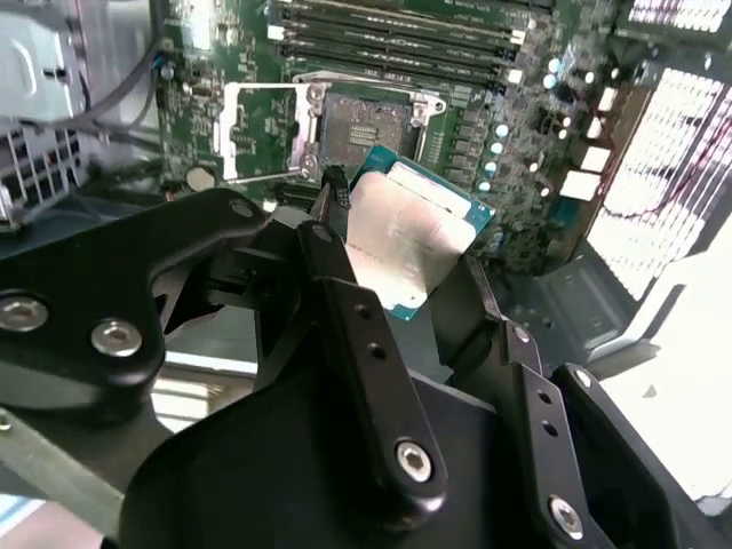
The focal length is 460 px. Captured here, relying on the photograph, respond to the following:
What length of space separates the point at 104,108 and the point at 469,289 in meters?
0.230

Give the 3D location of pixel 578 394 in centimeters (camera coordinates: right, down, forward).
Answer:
(5.2, 3.0, 11.0)

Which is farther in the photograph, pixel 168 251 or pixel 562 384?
pixel 562 384

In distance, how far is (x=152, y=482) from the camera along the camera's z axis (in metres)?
0.055

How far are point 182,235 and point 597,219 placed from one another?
0.288m

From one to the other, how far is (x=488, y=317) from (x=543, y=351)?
0.178 meters

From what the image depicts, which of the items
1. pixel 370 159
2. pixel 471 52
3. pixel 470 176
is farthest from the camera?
pixel 470 176

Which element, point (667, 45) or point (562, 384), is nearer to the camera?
point (562, 384)

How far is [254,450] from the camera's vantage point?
2.47 inches

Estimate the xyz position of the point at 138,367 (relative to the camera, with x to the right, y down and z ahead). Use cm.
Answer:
(-3.1, 1.4, 6.3)

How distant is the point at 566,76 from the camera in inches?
11.47

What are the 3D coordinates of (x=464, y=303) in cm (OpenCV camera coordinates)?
(3.1, 1.0, 14.2)

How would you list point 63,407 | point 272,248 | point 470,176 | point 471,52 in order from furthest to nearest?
point 470,176
point 471,52
point 272,248
point 63,407

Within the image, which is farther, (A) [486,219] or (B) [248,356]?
(B) [248,356]

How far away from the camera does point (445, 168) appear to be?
32.8 centimetres

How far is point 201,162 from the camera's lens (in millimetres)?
330

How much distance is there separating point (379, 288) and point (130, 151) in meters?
0.276

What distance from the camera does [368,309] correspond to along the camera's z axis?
92 millimetres

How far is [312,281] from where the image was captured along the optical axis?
0.316 ft

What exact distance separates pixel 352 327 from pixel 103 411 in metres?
0.041

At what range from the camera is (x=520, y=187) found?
0.334m

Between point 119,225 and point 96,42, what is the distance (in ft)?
0.966

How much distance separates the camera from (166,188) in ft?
1.099
